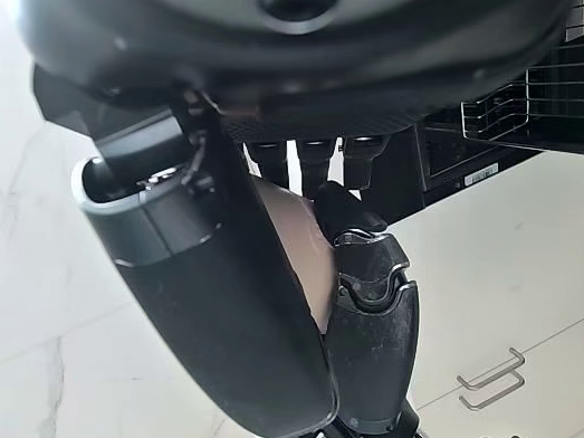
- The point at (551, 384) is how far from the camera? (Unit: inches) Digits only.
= 28.6
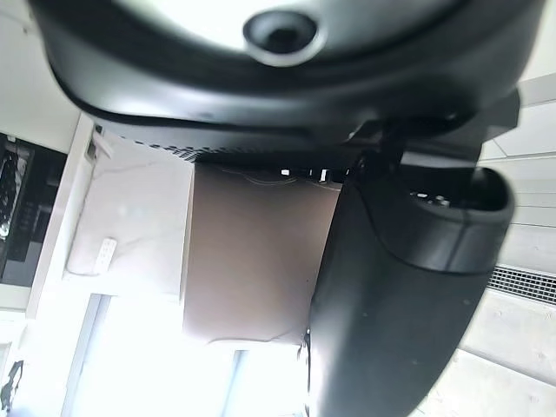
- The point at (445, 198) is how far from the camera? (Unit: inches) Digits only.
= 2.4
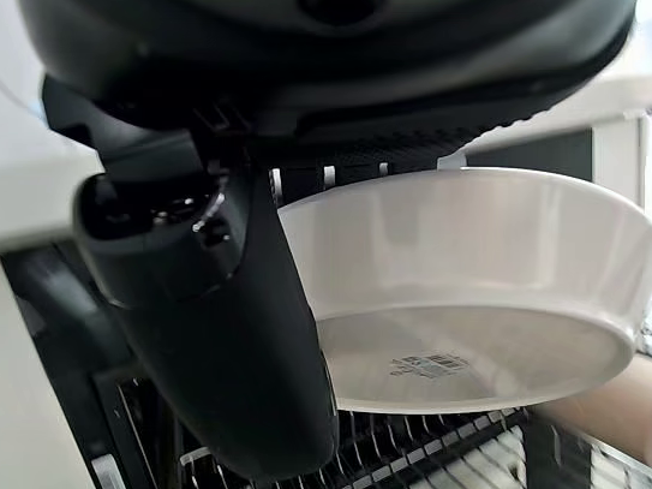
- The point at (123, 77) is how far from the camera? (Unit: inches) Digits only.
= 1.8
